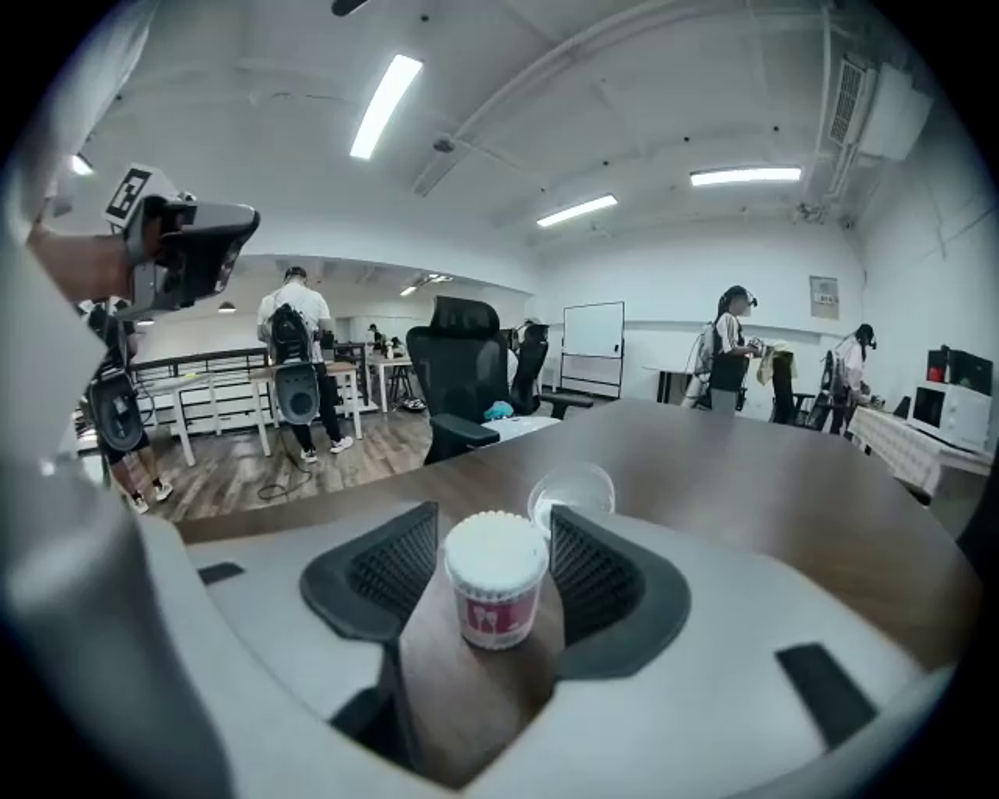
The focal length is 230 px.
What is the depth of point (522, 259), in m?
4.689
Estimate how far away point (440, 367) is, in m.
0.951
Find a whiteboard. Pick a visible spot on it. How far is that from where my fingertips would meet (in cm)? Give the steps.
Where the fingertips would meet: pixel (481, 503), depth ≈ 10.7 cm
Whiteboard: pixel (595, 328), depth ≈ 386.7 cm
Forward = object depth - fingertip depth = 386.7 - 10.7 = 376.0 cm
Right of the fingertips ≈ 175.3 cm
Down from the fingertips ≈ -118.8 cm
Total distance = sqrt(forward^2 + right^2 + down^2) = sqrt(376.0^2 + 175.3^2 + (-118.8)^2) = 431.5 cm
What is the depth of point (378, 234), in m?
2.867
